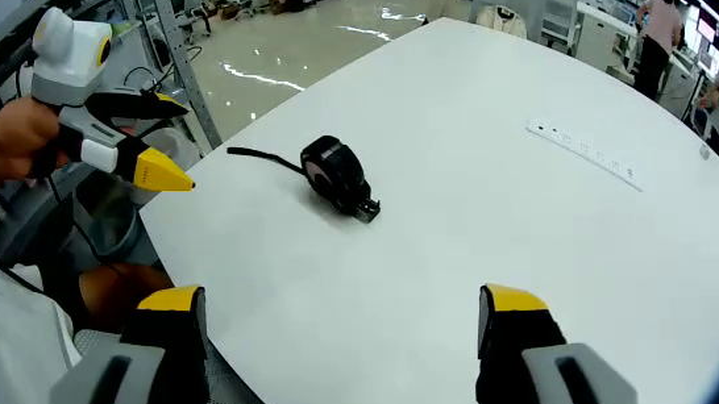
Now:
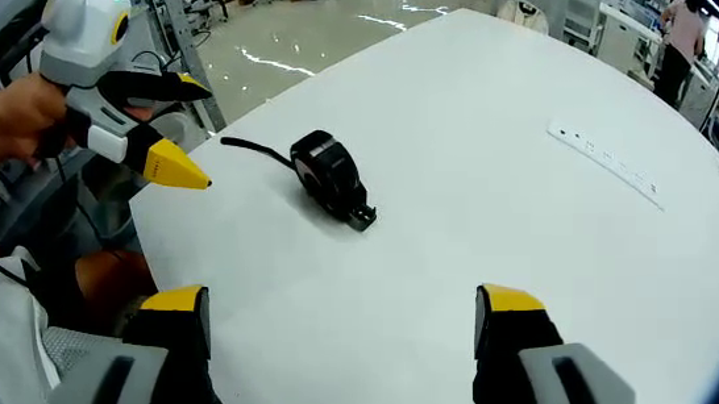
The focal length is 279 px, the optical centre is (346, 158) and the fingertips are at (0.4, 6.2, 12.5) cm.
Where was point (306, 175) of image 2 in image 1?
[316, 176]
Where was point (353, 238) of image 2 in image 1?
[361, 231]
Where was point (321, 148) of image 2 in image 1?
[331, 150]
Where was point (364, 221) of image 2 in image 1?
[370, 214]
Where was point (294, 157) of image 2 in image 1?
[305, 160]
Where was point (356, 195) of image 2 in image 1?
[362, 191]
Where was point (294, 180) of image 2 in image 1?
[302, 183]
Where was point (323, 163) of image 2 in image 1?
[333, 164]
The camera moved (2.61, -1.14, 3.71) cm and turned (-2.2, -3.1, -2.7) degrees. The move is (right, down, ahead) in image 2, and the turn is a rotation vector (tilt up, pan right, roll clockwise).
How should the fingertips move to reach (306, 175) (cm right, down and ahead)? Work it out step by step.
Match in image 1: (316, 176)
Lens distortion: small
With the camera's turn undone = (316, 176) rotated by (2.2, 3.1, 2.7) degrees = (331, 164)
Disparity in x = 331 - 306 = 25 px
Pixels from centre = 331 - 346 = -15 px
Depth = (focal length × move right - pixels from centre × move ahead) / disparity = (279 × 2.61 - (-15) × 3.71) / 25 = (728.19 - (-55.65)) / 25 = 783.84 / 25 = 31.4 cm
Right of the camera = (x - centre x) × depth / focal length = (306 - 346) × 31.4 / 279 = -4.5 cm
Down from the camera = (y - centre y) × depth / focal length = (175 - 158) × 31.4 / 279 = 1.9 cm
Offset = (right, down, depth) - fingertips = (-4.5, 1.9, 31.4) - (0.4, 6.2, 12.5) = (-4.9, -4.3, 18.9) cm
Is that point where the fingertips would close? no
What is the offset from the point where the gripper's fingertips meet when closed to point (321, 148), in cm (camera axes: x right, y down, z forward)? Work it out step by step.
Match in image 1: (331, 150)
Lens distortion: small
With the camera's turn undone = (331, 150) rotated by (2.2, 3.1, 2.7) degrees = (347, 139)
Disparity in x = 347 - 321 = 26 px
Pixels from centre = 347 - 346 = 1 px
Depth = (focal length × move right - pixels from centre × move ahead) / disparity = (279 × 2.61 - 1 × 3.71) / 26 = (728.19 - 3.71) / 26 = 724.48 / 26 = 27.9 cm
Right of the camera = (x - centre x) × depth / focal length = (321 - 346) × 27.9 / 279 = -2.5 cm
Down from the camera = (y - centre y) × depth / focal length = (148 - 158) × 27.9 / 279 = -1.0 cm
Offset = (right, down, depth) - fingertips = (-2.5, -1.0, 27.9) - (0.4, 6.2, 12.5) = (-2.9, -7.2, 15.4) cm
Is that point where the fingertips would close? no
